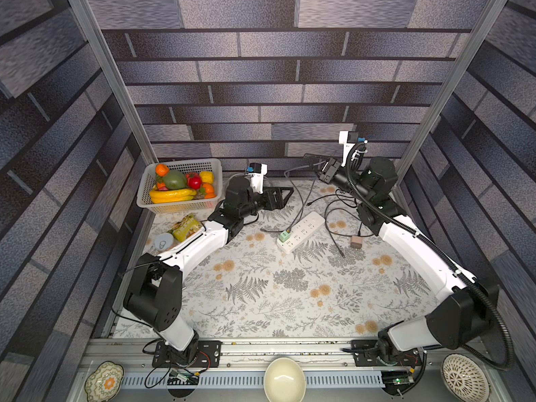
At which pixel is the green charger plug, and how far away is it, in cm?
(283, 236), 94.1 cm
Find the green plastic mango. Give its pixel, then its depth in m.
(174, 179), 1.097 m
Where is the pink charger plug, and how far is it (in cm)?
(356, 241), 98.7 cm
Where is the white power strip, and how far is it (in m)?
(314, 220), 1.055 m
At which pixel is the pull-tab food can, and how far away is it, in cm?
(163, 241), 94.0 cm
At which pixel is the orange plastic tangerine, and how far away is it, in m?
(161, 169), 1.109 m
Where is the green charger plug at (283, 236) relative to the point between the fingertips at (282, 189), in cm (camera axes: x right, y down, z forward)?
1.2, 17.4, 12.3
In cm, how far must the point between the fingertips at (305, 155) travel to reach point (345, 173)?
12.0
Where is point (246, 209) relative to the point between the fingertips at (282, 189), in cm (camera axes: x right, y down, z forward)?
-11.0, 6.5, -11.2
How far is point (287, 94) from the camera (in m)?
0.954
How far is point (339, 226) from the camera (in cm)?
106.2
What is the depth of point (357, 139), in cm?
61.5
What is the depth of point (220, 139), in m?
1.109
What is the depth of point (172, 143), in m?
1.112
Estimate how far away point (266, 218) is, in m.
1.090
